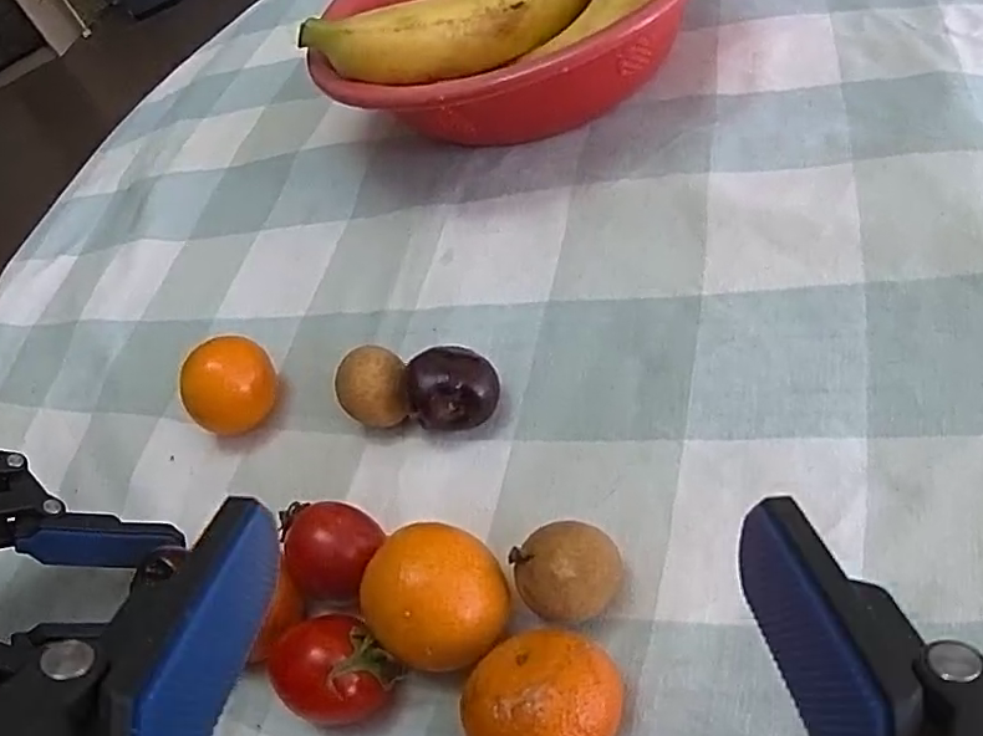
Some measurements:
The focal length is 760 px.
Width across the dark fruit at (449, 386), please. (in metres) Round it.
0.03 metres
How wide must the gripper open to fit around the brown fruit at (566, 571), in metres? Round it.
0.03 metres
